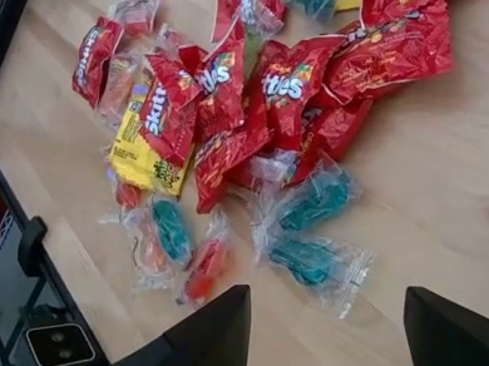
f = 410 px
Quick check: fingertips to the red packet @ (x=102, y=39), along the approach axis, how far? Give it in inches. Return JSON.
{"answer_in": 12.5}

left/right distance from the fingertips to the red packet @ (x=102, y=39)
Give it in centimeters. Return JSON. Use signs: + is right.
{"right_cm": -18.8}

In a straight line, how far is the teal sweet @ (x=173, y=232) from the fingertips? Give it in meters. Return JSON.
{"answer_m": 0.205}

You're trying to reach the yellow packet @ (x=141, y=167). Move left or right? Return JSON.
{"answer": "left"}

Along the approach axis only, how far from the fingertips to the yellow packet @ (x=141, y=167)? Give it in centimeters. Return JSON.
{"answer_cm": 21.9}

